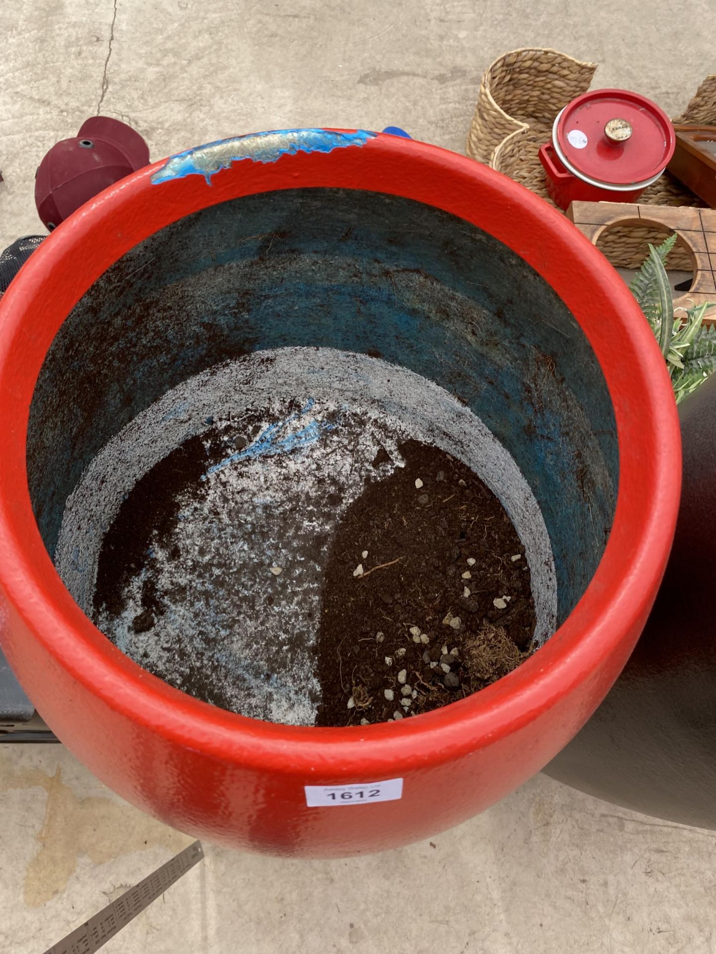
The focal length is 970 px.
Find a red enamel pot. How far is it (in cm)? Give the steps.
Position in the image: (606, 148)
Edges: (546, 179), (668, 117)
Size in pixels = √((668 − 546)² + (179 − 117)²) = 137 px
True size ≈ 22.0 cm
Distance from the camera = focal length × true size / size in pixels = 970 × 22.0 / 137 = 155.8 cm
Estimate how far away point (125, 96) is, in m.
1.720
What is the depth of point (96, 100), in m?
1.717
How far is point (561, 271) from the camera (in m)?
0.935
